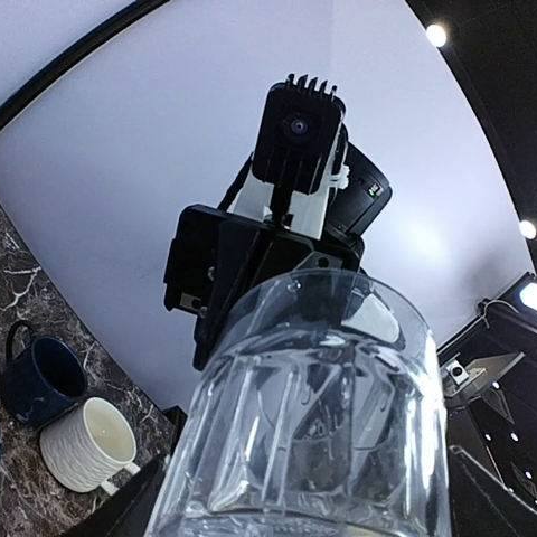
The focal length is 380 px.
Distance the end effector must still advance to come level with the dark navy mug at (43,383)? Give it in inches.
7.6 in
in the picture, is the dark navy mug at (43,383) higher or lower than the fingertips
higher
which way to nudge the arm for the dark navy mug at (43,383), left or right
left
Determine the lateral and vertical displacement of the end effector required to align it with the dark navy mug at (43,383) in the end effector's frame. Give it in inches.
left 11.0 in, then down 6.3 in
